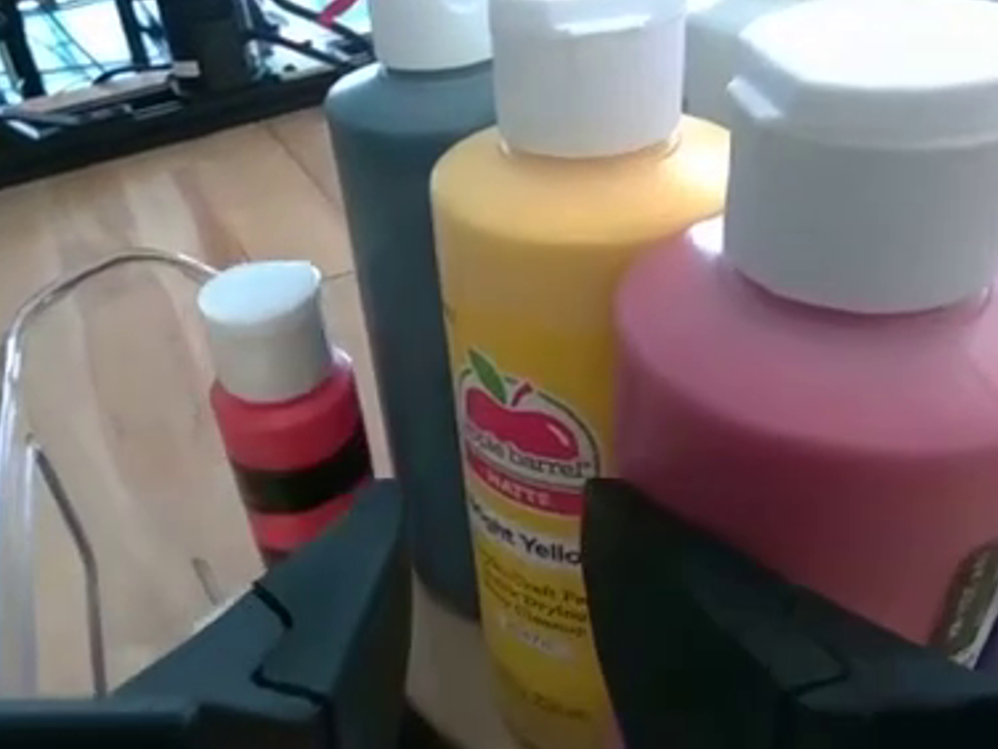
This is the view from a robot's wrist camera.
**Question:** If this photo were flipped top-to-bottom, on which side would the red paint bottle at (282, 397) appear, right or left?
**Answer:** Left.

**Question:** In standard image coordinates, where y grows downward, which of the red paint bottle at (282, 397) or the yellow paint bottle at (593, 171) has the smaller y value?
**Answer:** The yellow paint bottle.

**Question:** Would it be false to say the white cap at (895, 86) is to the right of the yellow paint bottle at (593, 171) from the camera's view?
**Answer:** No.

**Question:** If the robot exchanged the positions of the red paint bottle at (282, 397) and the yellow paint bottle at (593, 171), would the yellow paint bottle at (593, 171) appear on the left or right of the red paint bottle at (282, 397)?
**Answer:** Left.

